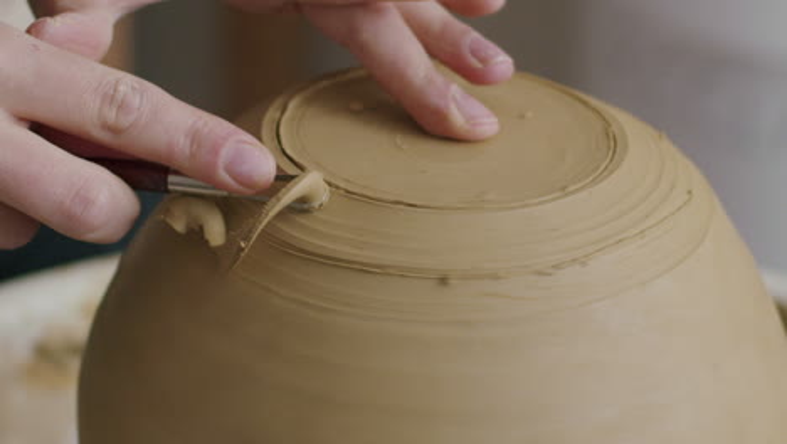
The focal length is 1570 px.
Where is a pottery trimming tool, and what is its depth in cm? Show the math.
Location: (187, 184)
Edge pixels: (89, 158), (323, 204)
Apparent span = √((323 - 89)² + (204 - 158)²) = 238 px
Real span ≈ 5.6 cm
Depth = focal length × real span / apparent span = 1570 × 5.6 / 238 = 36.9 cm
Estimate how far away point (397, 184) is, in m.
0.377
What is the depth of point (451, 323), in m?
0.352
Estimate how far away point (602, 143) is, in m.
0.401
